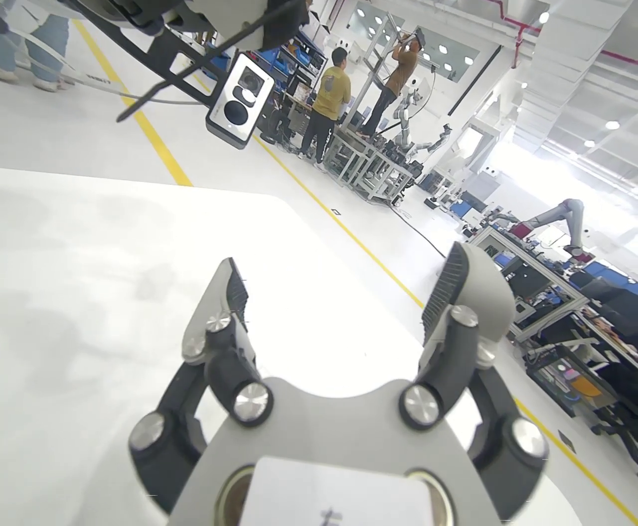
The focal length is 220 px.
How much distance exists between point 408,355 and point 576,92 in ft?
21.547

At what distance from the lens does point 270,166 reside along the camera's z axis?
2844 mm

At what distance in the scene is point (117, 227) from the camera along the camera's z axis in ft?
1.141

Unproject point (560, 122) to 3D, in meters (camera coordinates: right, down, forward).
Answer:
(5.066, -2.809, 5.061)

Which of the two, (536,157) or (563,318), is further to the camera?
(536,157)

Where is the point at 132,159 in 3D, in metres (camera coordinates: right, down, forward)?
(-1.406, -0.592, 1.523)

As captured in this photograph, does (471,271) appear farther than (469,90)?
No

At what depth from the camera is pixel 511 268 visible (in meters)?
2.990

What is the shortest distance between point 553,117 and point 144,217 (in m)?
7.265

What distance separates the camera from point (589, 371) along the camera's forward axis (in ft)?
6.946

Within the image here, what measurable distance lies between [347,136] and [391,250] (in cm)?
237.2

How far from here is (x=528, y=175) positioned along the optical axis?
555.1cm

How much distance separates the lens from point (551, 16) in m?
3.175

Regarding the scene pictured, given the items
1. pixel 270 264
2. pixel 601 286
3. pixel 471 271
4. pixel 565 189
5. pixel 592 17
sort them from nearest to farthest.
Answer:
pixel 471 271
pixel 270 264
pixel 601 286
pixel 592 17
pixel 565 189

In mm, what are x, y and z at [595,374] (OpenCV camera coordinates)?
(2474, 1233, 2122)

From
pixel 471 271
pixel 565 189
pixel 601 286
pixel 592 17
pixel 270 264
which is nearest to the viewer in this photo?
pixel 471 271

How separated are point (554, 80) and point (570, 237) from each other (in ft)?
11.404

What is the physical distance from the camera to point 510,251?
113.49 inches

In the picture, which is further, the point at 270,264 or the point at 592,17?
the point at 592,17

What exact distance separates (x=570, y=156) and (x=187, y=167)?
7.556m

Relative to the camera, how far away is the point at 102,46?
2.499 metres

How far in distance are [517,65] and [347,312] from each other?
6.917 meters

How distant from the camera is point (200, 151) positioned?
2123mm
